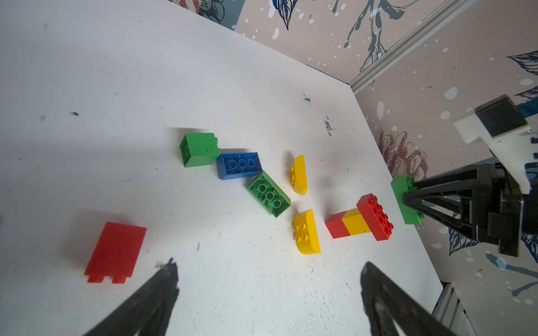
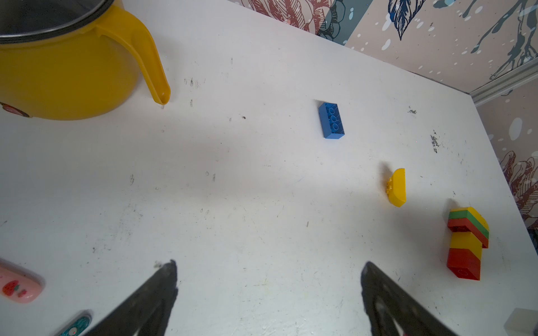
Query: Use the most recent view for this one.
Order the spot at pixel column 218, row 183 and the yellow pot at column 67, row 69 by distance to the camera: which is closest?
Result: Pretty sure it's the yellow pot at column 67, row 69.
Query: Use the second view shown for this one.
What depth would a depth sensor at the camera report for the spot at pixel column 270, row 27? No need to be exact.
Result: About 41cm.
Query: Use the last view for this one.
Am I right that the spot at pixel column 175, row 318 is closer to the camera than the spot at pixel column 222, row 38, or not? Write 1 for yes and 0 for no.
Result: 1
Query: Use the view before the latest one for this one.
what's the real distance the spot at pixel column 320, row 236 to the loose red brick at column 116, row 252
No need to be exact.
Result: I get 30cm.
